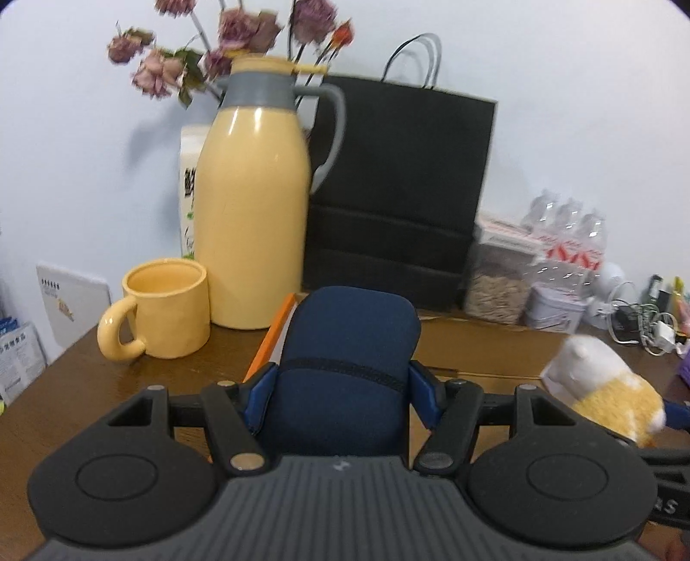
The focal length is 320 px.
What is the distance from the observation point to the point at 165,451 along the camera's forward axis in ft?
0.183

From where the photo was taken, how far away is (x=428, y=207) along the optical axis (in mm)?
436

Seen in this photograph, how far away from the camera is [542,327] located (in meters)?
0.456

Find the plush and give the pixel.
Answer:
[603,388]

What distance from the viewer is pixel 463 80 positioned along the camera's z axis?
44.2cm

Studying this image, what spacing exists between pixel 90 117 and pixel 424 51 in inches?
30.37

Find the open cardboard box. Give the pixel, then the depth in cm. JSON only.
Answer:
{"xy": [474, 350], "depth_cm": 32.5}

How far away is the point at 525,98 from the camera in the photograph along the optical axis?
0.433 meters

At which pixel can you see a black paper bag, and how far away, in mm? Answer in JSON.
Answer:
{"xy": [397, 194], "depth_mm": 439}

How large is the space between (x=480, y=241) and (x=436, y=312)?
0.449 feet

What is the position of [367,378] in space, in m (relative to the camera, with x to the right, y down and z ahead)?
(0.010, 0.037, 0.128)

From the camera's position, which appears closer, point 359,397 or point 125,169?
point 359,397

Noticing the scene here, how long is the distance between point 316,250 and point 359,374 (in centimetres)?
36.8

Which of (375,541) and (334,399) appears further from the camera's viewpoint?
(334,399)

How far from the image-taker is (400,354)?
138 mm

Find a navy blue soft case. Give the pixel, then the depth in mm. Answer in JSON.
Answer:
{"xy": [350, 336], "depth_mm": 142}

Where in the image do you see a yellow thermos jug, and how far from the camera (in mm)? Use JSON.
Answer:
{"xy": [253, 208], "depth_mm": 317}

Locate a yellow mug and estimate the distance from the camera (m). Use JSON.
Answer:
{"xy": [167, 314], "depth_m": 0.280}

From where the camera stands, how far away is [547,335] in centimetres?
31.4

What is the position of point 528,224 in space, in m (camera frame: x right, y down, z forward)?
(0.339, -0.116, 0.511)

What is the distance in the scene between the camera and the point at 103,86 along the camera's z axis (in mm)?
493

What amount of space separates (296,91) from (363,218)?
0.674 feet

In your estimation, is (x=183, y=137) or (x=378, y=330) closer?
(x=378, y=330)
